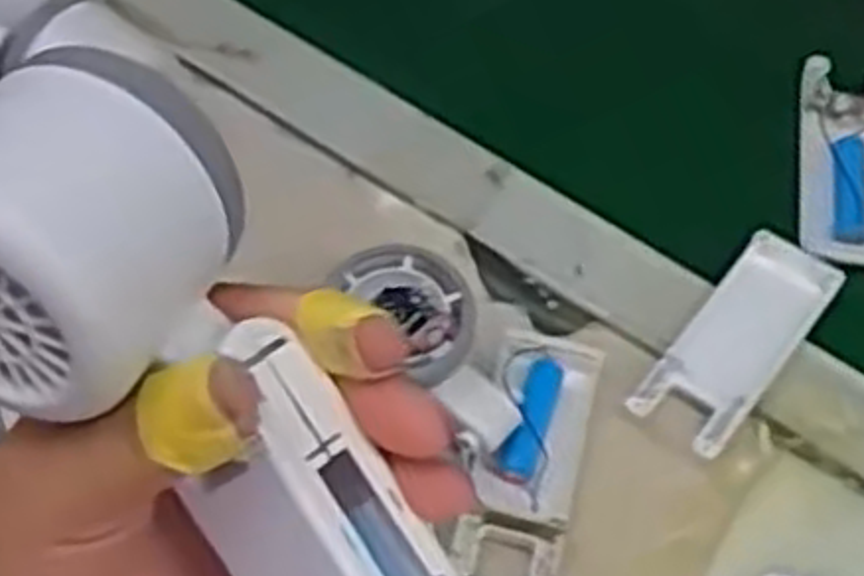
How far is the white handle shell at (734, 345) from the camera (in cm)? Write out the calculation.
Endpoints: (830, 264), (693, 450)
True span ≈ 9.3 cm
Span in the image = √((830 − 693)² + (450 − 264)²) = 231 px
Focal length ≈ 1270 px
Distance = focal length × true span / span in the image = 1270 × 9.3 / 231 = 51.1 cm
